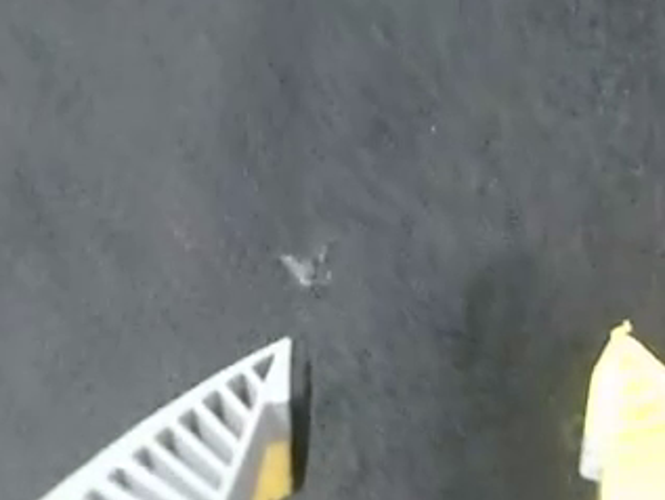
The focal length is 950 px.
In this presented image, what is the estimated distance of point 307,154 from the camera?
0.184m

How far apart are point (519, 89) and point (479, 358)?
5.1 cm

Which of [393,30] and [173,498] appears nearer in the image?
[173,498]

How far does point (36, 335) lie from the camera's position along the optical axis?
0.190 m

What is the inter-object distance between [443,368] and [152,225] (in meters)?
0.063

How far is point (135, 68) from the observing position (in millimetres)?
192

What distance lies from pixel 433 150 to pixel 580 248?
3.3 cm

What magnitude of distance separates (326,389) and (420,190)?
1.63 inches

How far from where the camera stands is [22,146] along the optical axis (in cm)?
19.5

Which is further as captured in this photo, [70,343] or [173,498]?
[70,343]

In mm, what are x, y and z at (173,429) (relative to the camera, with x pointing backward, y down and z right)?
(-110, 20, -18)

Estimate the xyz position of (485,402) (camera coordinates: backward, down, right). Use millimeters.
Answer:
(-173, 28, 28)

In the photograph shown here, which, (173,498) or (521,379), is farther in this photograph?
(521,379)

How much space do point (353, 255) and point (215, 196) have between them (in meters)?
0.030

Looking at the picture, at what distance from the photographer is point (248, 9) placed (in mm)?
189

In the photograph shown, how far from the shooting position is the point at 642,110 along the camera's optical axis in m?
0.174

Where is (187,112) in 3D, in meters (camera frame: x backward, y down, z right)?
(-0.189, -0.027, -0.029)

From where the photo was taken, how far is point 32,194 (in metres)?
0.193

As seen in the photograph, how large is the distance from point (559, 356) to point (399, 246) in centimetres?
3.5

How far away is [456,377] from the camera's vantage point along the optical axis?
0.175 m

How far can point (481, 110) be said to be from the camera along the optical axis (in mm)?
179
